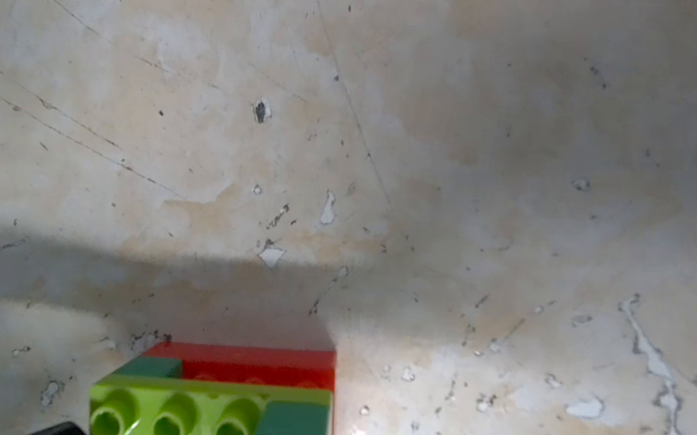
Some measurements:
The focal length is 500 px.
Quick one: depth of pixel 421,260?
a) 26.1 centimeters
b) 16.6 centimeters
b
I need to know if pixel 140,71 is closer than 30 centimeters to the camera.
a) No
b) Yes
b
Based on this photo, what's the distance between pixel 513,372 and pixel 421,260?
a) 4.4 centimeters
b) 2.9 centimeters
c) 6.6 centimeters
a
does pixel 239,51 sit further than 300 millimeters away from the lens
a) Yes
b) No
b
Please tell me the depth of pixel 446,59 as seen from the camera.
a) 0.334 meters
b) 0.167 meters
b
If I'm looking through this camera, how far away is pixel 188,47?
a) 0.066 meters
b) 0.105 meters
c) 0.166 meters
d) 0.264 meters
c
